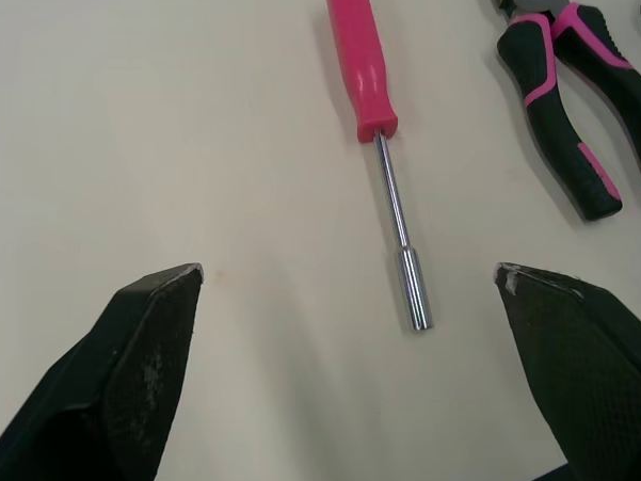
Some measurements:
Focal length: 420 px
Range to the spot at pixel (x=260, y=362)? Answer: 18.1 centimetres
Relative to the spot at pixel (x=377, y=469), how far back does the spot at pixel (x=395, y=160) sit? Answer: 3.4 centimetres
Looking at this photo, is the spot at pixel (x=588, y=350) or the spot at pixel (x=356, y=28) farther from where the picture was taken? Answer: the spot at pixel (x=356, y=28)
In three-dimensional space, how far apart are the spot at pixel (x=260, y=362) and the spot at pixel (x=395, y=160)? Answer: 11.1 centimetres
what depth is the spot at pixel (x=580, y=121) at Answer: 19.6 centimetres
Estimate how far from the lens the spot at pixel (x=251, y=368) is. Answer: 18.0 centimetres
